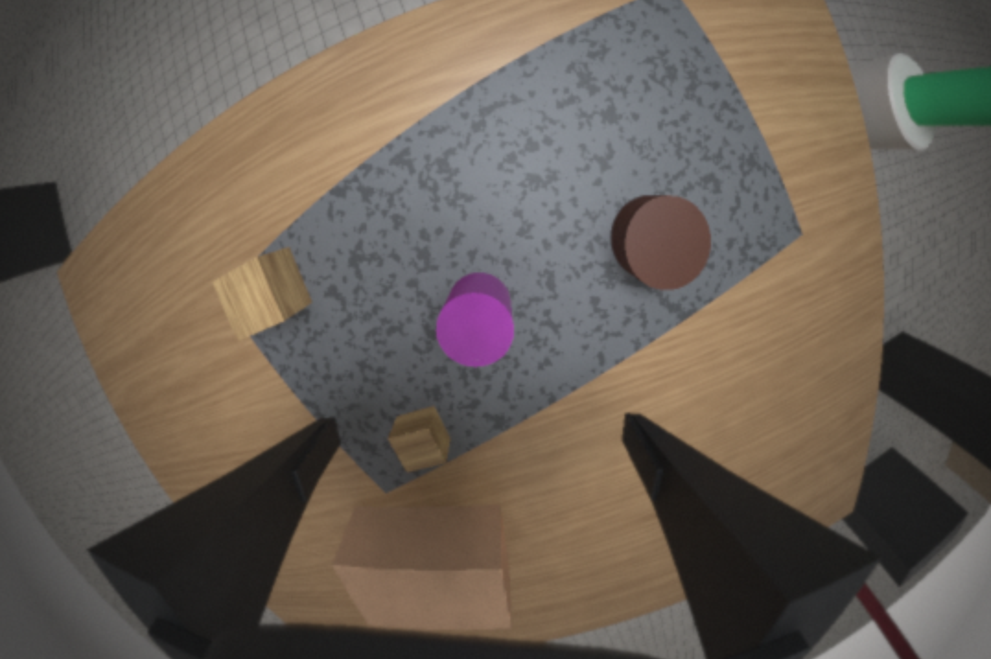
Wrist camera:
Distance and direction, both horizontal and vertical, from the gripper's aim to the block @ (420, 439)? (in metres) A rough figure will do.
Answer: Left 0.04m; down 0.06m.
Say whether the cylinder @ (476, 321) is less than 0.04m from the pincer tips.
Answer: Nope.
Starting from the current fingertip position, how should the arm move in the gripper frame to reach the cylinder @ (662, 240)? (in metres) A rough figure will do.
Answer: Right 0.10m; up 0.07m; forward 0.08m.
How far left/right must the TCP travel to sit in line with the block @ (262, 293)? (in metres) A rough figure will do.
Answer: Left 0.13m.
